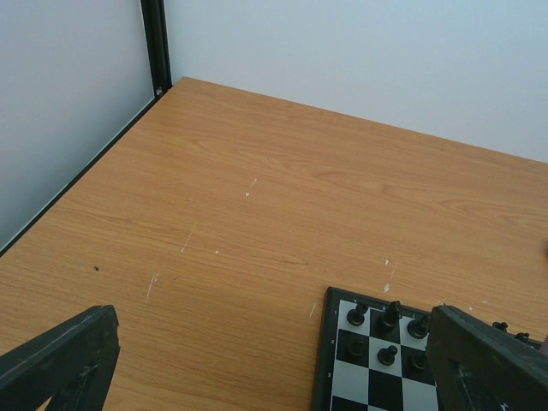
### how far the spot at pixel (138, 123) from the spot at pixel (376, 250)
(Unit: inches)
16.7in

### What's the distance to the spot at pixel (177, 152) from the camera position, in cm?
51.4cm

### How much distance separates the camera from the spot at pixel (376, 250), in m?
0.430m

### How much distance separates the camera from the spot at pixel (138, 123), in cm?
55.5cm

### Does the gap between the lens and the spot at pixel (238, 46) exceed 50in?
No

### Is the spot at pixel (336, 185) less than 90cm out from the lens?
Yes

